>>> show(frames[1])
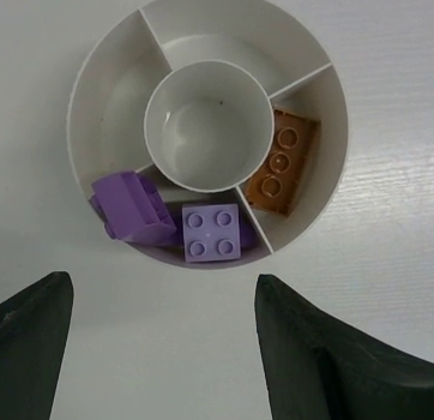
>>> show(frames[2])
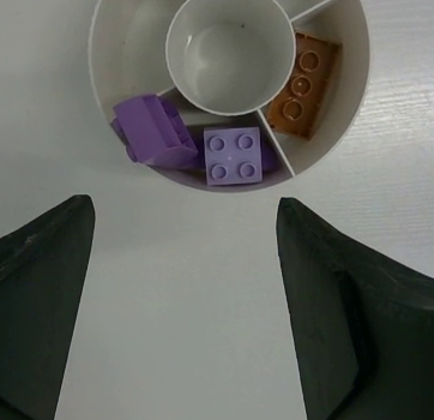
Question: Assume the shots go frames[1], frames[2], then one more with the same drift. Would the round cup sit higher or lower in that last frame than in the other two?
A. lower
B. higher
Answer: B. higher

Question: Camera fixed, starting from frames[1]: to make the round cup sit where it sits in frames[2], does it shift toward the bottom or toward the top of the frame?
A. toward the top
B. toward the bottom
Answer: A. toward the top

